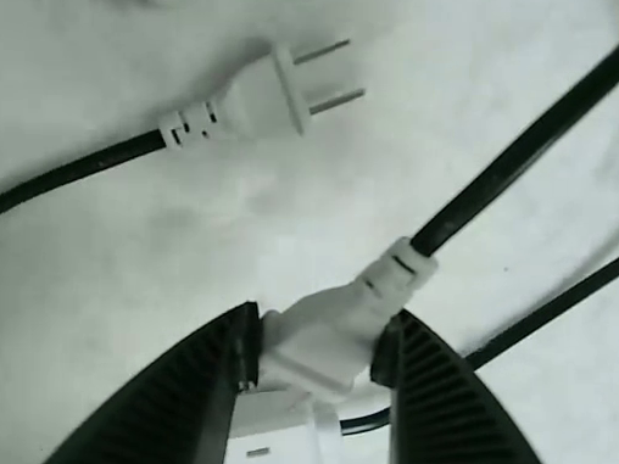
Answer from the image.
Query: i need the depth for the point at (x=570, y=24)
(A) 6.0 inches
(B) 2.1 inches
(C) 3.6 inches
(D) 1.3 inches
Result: A
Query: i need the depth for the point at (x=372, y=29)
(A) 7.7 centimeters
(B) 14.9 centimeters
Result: B
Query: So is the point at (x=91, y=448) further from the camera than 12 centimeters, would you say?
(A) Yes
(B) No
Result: B
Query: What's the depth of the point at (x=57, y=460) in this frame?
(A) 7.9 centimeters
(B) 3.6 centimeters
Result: A
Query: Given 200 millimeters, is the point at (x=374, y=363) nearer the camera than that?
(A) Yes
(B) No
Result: A
